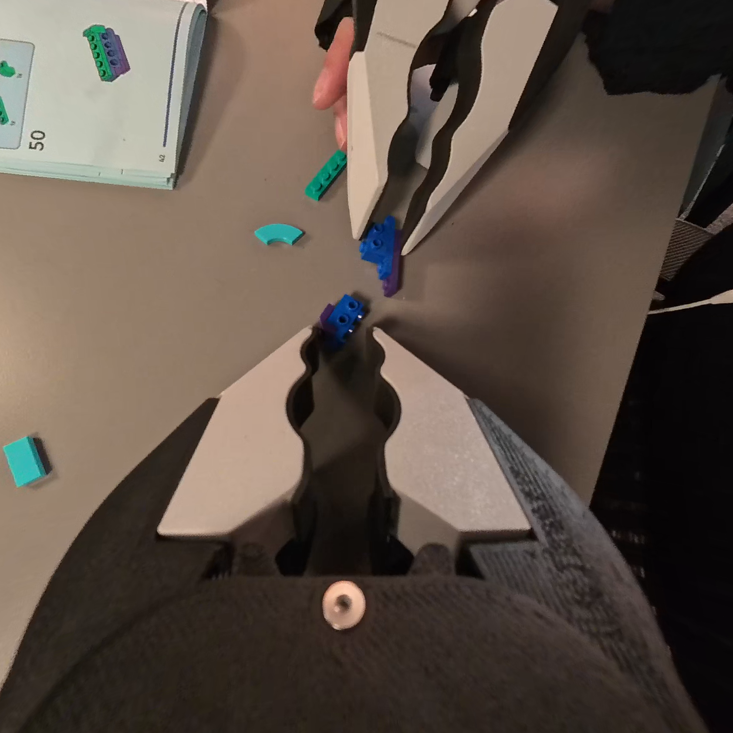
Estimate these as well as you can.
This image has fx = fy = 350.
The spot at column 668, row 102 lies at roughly 243mm from the camera.
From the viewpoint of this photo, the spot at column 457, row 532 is 65mm away.
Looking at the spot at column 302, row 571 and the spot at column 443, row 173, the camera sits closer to the spot at column 302, row 571.
